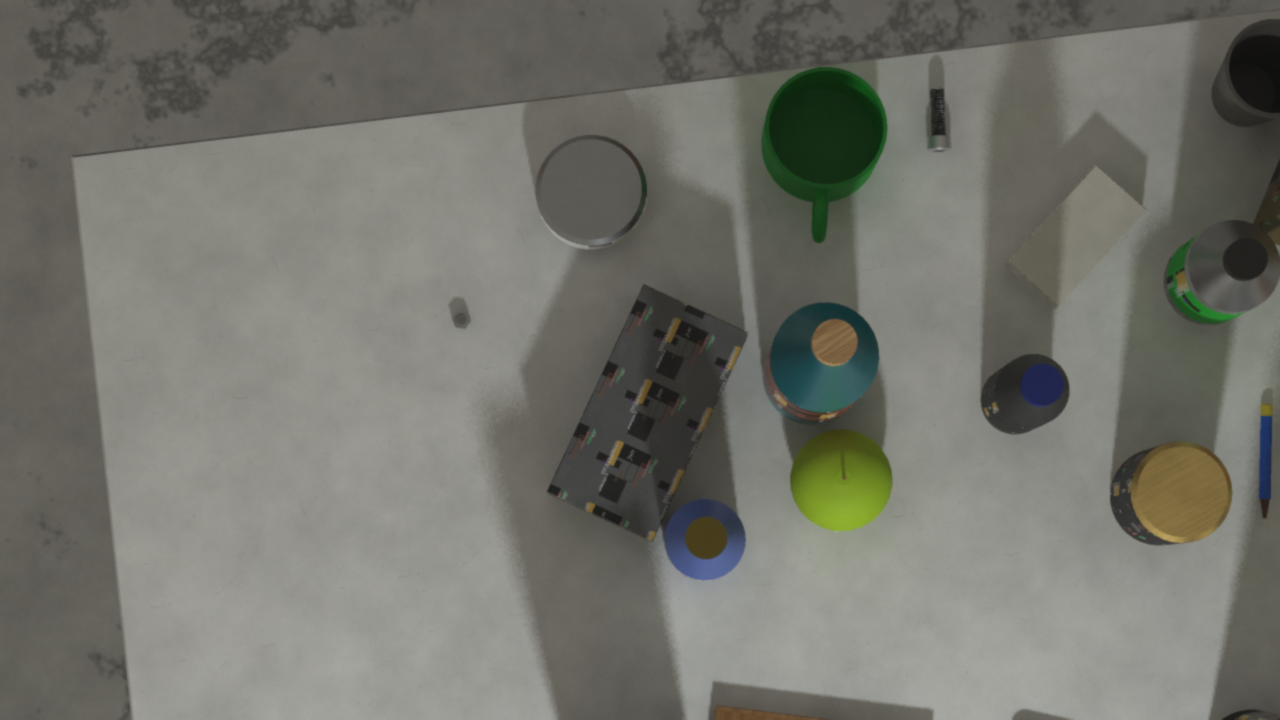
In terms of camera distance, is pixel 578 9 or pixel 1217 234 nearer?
pixel 1217 234

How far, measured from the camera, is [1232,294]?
216.4cm

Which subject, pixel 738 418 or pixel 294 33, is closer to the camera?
pixel 738 418

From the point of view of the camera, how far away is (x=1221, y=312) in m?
2.191

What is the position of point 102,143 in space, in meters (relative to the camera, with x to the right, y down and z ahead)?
(-0.556, -0.224, 3.080)

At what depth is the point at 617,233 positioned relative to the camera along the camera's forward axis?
7.413 feet

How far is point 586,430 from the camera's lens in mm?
2220

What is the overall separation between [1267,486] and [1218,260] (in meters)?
0.210

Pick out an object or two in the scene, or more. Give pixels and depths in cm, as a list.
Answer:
- can [1171,494]: 216.5 cm

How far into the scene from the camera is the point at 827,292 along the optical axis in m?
2.289

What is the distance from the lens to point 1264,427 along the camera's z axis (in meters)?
2.270

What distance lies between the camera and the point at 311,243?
2.295 meters

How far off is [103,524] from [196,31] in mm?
519

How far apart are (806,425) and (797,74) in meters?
0.270

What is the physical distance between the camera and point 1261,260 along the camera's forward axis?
213.4 centimetres

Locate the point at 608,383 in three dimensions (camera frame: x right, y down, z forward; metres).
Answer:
(-0.024, 0.018, 2.222)

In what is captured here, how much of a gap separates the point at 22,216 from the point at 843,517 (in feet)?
3.926
